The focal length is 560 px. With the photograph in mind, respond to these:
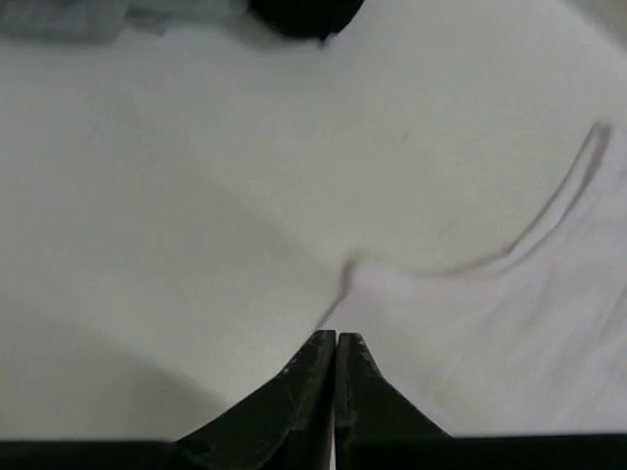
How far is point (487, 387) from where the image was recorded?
12.52 inches

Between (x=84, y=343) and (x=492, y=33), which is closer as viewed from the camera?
(x=84, y=343)

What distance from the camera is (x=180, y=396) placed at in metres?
0.264

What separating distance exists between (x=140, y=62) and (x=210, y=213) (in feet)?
0.277

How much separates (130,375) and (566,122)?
32.7cm

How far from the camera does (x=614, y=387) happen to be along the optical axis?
349mm

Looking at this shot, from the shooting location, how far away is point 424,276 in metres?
0.322

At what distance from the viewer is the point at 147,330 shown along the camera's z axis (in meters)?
0.266

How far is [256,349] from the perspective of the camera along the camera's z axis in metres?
0.280

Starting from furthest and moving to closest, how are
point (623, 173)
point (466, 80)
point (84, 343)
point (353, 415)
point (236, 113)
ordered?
point (623, 173)
point (466, 80)
point (236, 113)
point (84, 343)
point (353, 415)

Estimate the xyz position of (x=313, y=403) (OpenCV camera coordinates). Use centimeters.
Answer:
(0.0, 3.0, 9.8)

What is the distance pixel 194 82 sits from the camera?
11.95 inches

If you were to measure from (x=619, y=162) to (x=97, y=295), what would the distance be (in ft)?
1.183

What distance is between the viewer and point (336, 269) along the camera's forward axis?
305 mm

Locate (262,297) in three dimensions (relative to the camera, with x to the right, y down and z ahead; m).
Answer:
(-0.026, 0.033, 0.288)

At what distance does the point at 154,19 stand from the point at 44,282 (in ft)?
0.461

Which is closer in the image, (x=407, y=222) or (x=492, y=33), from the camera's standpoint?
(x=407, y=222)

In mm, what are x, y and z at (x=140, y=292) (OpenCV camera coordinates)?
(-82, 28, 270)

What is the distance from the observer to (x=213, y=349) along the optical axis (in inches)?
10.78

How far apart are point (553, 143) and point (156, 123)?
10.23 inches

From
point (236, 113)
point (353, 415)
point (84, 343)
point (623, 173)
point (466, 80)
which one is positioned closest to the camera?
point (353, 415)

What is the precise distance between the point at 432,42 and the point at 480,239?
13.1 centimetres
